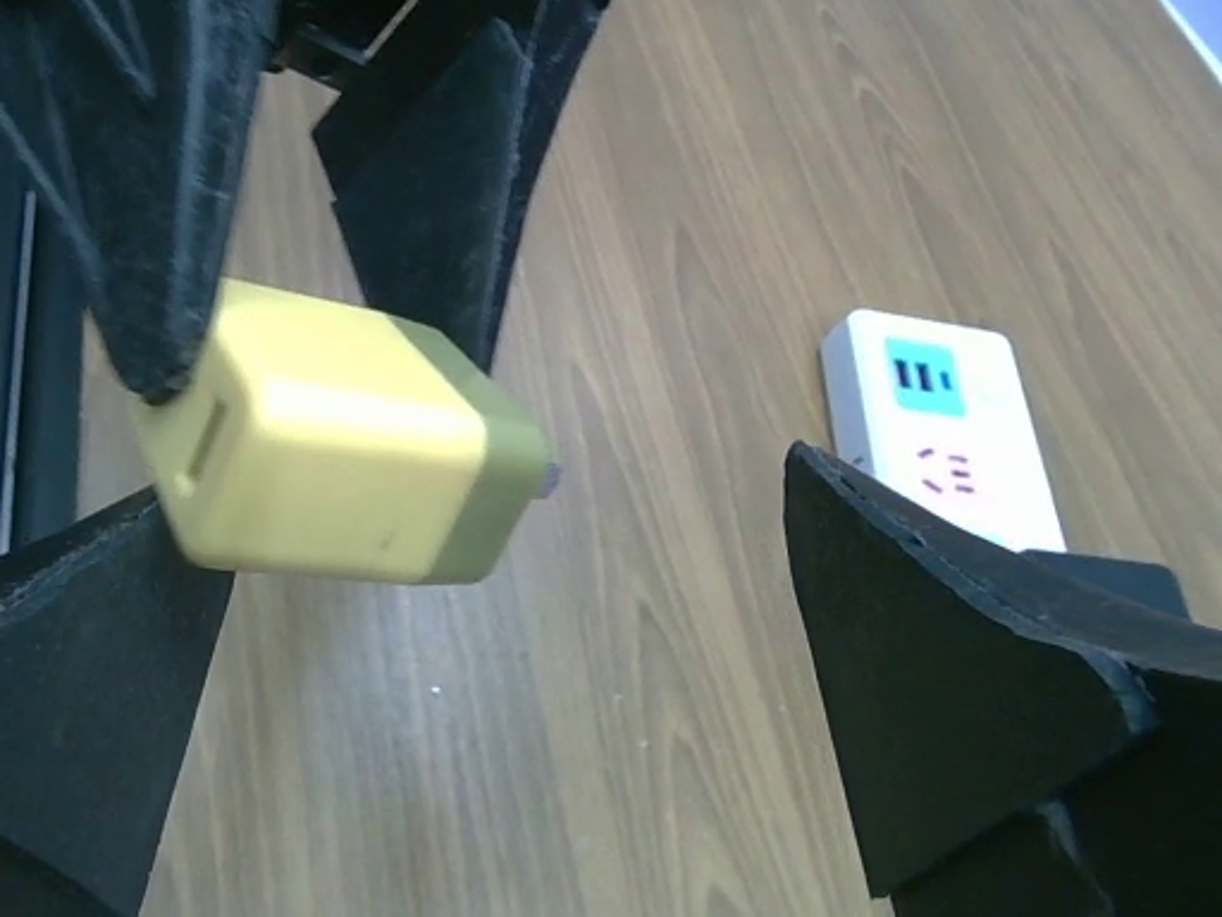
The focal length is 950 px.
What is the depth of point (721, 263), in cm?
42.6
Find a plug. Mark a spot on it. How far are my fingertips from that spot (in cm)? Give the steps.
Where the fingertips would meet: at (510, 472), depth ≈ 14.9 cm
Plug: at (335, 440), depth ≈ 11.2 cm
Forward = object depth - fingertip depth = 11.2 - 14.9 = -3.7 cm
Right of the fingertips ≈ -1.9 cm
Down from the fingertips ≈ -0.9 cm
Distance = √(forward² + right² + down²) = √((-3.7)² + (-1.9)² + (-0.9)²) = 4.3 cm
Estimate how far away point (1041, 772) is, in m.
0.072
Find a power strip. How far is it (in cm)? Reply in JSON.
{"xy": [929, 402], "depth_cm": 37.7}
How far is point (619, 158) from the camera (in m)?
0.442
